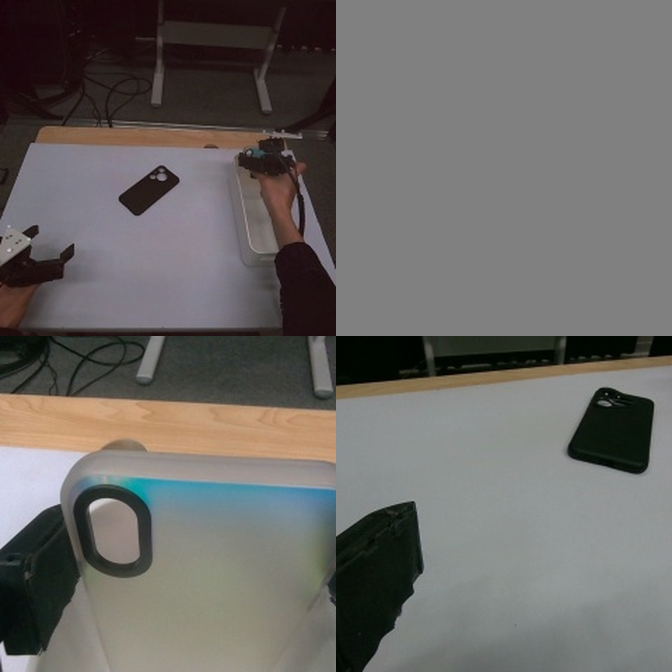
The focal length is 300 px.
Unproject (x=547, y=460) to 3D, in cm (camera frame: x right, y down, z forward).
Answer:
(4.2, -4.2, 28.6)

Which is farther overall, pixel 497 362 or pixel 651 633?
pixel 497 362

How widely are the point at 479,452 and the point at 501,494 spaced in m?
0.065

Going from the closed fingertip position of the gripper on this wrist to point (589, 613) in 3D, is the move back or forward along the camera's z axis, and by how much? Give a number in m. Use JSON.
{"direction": "forward", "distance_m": 0.060}

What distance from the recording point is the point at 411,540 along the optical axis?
87 millimetres

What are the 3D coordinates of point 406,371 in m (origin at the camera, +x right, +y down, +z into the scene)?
(-0.577, -0.797, 1.909)

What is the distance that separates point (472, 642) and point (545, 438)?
215mm

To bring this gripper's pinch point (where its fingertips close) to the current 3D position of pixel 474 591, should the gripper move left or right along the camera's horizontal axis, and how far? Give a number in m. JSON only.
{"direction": "left", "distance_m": 0.041}

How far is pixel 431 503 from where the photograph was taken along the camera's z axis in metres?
0.242

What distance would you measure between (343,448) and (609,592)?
0.263m

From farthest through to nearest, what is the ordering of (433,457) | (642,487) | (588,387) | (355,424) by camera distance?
(588,387), (355,424), (433,457), (642,487)

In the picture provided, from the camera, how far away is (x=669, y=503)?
0.786 feet

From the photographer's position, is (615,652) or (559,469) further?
(559,469)

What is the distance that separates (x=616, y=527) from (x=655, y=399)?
0.870 feet

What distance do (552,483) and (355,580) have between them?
8.22 inches

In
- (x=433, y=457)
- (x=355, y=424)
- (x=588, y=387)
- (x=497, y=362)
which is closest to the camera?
(x=433, y=457)

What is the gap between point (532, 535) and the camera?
0.217 metres

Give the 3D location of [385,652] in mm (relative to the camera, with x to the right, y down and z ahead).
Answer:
(-59, 75, 161)

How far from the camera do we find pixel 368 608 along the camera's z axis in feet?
0.233

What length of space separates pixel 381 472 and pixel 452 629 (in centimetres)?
15.9

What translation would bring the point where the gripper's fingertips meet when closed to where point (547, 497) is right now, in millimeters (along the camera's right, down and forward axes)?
(13, -13, 135)

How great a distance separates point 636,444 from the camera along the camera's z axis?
29.0 centimetres

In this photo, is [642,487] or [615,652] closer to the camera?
[615,652]

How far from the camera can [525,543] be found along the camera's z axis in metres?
0.211

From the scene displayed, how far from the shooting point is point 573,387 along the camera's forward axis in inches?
16.46

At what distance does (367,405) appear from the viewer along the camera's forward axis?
36.4 centimetres

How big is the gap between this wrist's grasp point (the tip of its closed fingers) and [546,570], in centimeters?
9.0
